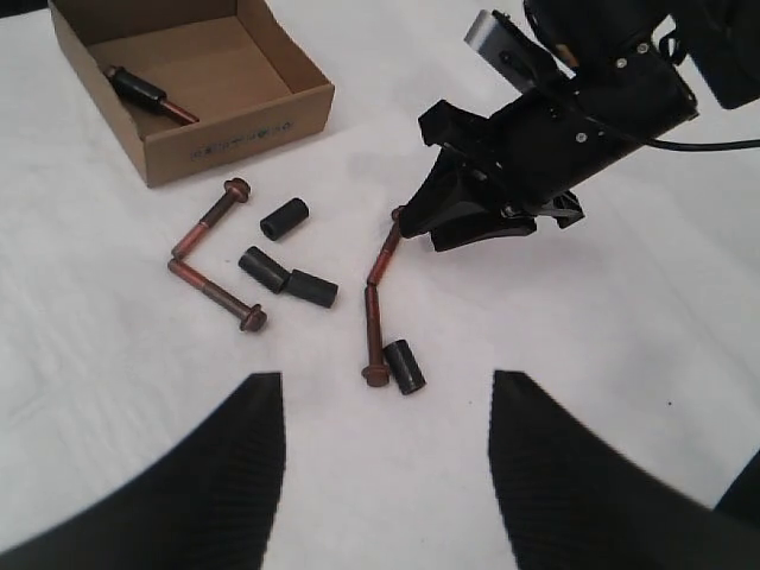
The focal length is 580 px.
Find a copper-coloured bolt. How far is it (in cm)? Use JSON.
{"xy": [235, 189], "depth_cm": 42.9}
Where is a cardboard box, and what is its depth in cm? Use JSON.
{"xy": [222, 58], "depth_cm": 50.5}
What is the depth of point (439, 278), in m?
0.46
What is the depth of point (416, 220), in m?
0.37
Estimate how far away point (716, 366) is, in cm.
49.6
